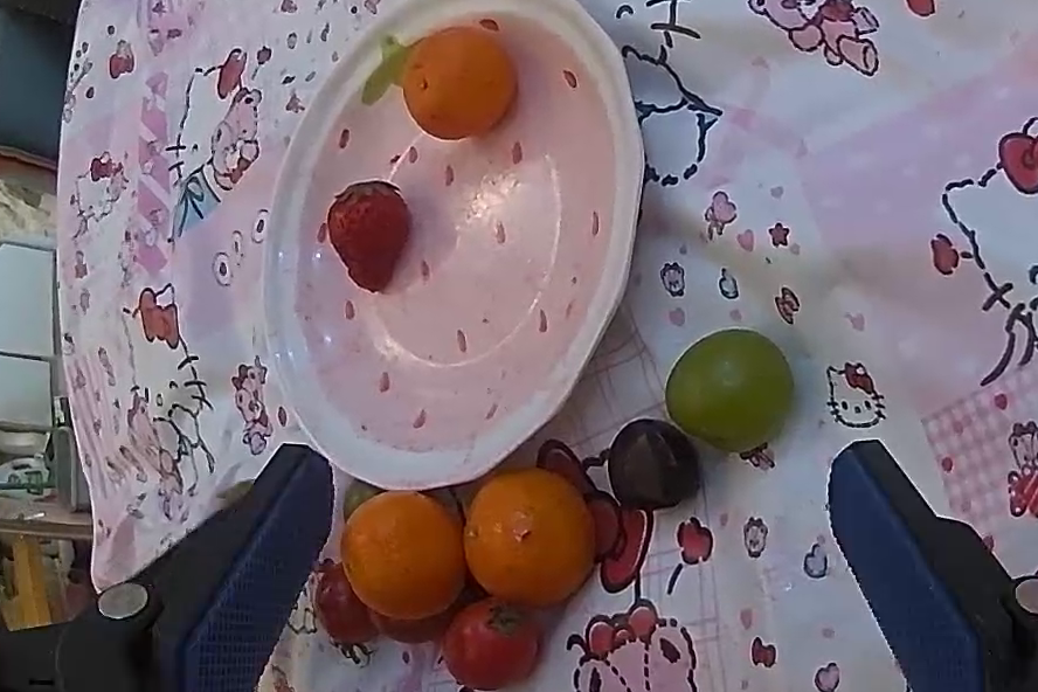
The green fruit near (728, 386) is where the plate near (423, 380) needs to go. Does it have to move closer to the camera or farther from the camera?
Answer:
Closer
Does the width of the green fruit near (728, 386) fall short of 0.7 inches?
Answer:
No
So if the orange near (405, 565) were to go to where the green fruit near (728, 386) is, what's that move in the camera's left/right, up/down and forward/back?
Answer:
3.6 inches right / 2.5 inches up / 1.0 inches back
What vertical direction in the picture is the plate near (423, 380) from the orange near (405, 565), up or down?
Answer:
Up
